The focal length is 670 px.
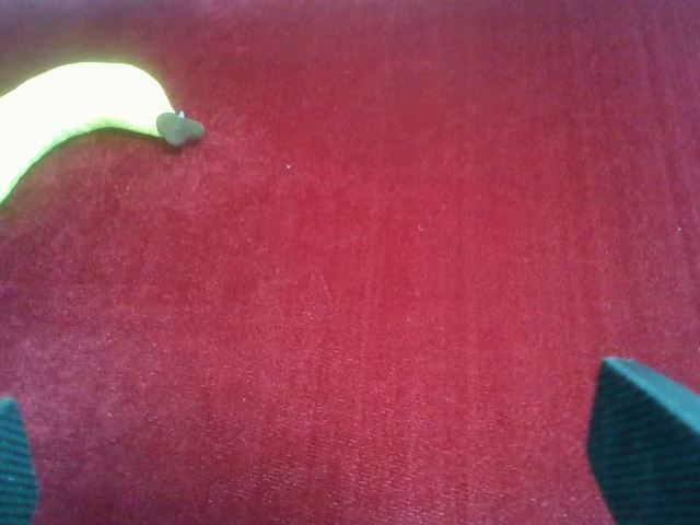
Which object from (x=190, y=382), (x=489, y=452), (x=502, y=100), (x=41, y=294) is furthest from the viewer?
(x=502, y=100)

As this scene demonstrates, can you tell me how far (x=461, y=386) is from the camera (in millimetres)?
379

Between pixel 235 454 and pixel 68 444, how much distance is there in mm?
97

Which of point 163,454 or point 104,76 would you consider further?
point 104,76

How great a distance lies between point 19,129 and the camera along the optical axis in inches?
19.28

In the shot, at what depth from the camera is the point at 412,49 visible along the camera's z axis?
21.06 inches

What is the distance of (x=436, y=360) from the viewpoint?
1.277ft

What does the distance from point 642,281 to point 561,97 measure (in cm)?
16.0

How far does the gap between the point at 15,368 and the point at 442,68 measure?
1.197 ft

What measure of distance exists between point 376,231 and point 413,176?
0.052 metres

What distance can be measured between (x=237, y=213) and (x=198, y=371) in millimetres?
117

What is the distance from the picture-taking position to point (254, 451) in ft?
1.216

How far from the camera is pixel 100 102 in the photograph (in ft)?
1.635

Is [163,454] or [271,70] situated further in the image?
[271,70]

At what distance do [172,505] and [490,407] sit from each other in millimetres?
179

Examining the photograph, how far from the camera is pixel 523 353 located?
38.7 cm

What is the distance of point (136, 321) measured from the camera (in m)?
0.422

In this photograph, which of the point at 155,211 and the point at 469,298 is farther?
the point at 155,211

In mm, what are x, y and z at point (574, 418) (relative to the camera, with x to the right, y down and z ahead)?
(118, 77, 365)

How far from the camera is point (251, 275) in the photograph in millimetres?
433

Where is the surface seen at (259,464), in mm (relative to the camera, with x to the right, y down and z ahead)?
(-53, 102, 367)

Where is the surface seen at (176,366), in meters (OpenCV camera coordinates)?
(-0.108, 0.054, 0.403)

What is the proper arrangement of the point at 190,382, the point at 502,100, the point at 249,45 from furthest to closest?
the point at 249,45
the point at 502,100
the point at 190,382
